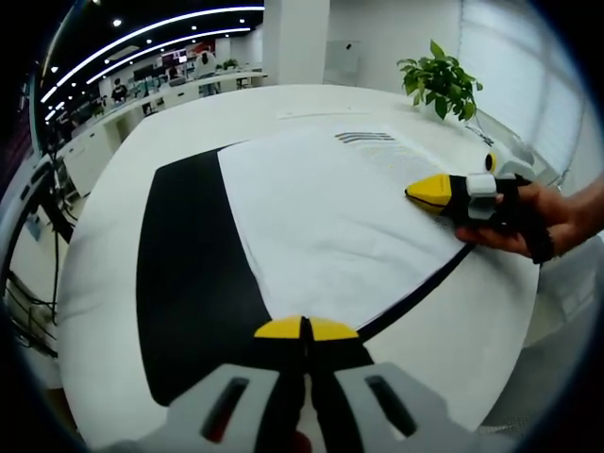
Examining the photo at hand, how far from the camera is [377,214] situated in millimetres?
187

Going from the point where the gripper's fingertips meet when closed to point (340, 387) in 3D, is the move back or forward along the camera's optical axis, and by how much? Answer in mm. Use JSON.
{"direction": "back", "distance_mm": 64}

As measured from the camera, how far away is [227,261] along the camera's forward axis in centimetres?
15.2

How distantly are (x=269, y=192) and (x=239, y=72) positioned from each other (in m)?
5.22

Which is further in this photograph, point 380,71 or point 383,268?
point 380,71

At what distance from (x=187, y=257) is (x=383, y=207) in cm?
19.5

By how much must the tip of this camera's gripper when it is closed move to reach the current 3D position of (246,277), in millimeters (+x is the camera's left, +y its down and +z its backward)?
(47, -19, -28)

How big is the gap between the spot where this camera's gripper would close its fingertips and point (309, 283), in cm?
2.9

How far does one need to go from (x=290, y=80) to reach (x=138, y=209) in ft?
9.44

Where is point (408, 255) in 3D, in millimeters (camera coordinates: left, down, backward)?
(-89, 25, -153)

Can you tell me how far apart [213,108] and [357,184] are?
56.8cm

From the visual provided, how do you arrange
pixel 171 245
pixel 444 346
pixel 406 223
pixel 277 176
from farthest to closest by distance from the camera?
pixel 277 176, pixel 406 223, pixel 171 245, pixel 444 346

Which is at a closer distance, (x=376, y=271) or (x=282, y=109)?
(x=376, y=271)

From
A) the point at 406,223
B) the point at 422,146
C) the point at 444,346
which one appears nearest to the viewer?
the point at 444,346

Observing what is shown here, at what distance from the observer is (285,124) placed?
0.37 metres

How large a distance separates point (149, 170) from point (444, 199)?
0.42 metres

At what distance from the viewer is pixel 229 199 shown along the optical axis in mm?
201

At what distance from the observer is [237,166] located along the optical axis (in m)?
0.24

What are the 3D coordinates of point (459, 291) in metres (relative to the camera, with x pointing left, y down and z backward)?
(-0.144, 0.060, -0.136)

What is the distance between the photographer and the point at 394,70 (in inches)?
73.62

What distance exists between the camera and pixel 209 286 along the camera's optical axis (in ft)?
0.44

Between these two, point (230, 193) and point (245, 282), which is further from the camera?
point (230, 193)

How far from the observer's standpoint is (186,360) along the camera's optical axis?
0.310ft

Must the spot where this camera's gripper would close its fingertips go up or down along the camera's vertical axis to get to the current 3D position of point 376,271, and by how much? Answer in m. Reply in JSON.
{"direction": "up", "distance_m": 0.024}

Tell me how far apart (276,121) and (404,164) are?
27.7 centimetres

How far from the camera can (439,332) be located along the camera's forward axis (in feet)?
0.37

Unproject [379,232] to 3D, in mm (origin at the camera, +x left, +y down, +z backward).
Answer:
(-69, 6, -171)
